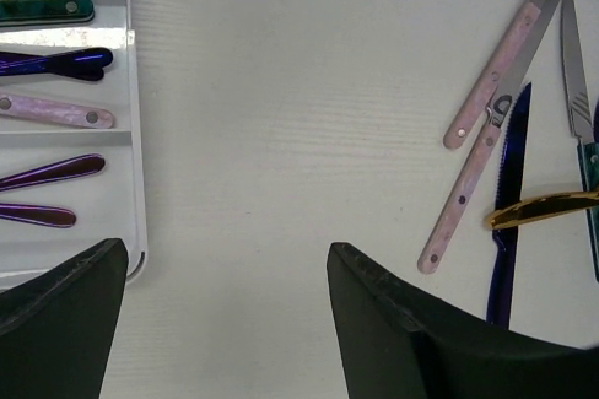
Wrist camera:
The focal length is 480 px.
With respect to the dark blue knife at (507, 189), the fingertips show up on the left side of the frame.
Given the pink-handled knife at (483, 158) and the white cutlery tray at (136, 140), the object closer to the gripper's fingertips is the white cutlery tray.
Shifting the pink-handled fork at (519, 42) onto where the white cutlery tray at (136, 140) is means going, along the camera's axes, 25 cm to the left, 8 cm down and 5 cm back.
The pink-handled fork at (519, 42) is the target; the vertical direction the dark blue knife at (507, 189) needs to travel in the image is up.
